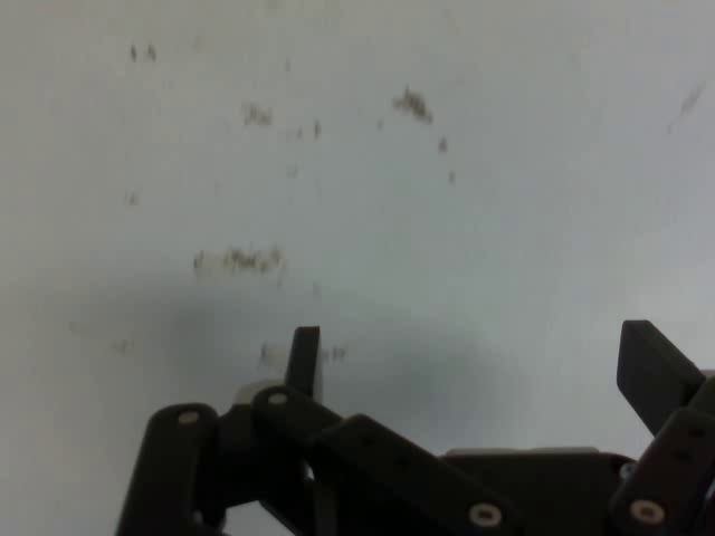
Operator: Could you estimate how far point [598, 35] is from the camera?
Robot: ~28.1cm.
Operator: Could you estimate how far point [172, 69] is from the camera?
Robot: ~28.1cm.
Operator: Could you estimate how far point [332, 72] is from the camera?
Robot: ~28.0cm.
Operator: Could you estimate how far point [330, 115] is from the camera?
Robot: ~28.0cm.
Operator: Could you estimate how far point [454, 83] is from the camera?
Robot: ~28.1cm.
Operator: Could you estimate how far point [358, 118] is from the camera?
Robot: ~28.0cm.
Operator: Can you tell how far point [202, 109] is from the camera?
Robot: ~28.1cm.
Operator: What's the 3D distance point [598, 35] to point [454, 83]?
Robot: ~6.2cm.
